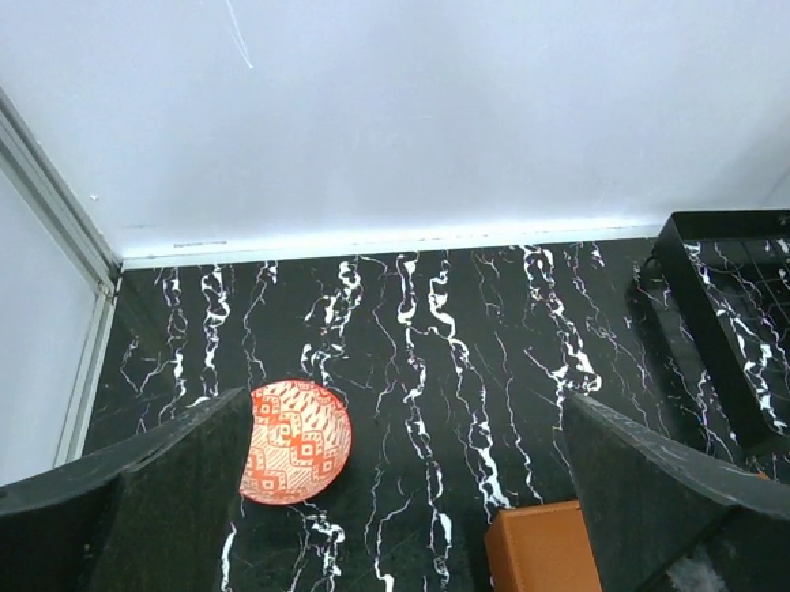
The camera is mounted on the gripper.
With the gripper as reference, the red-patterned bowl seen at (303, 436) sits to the left.
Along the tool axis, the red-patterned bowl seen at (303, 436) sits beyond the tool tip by 17.7 cm.
